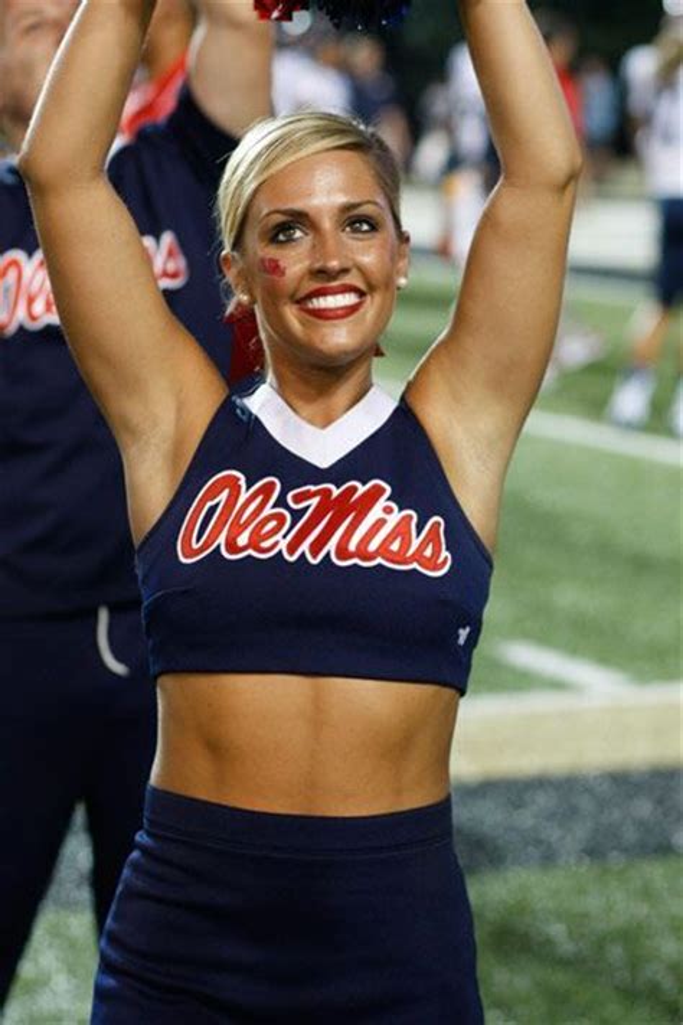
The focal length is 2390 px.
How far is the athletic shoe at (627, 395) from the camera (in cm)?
1171.1
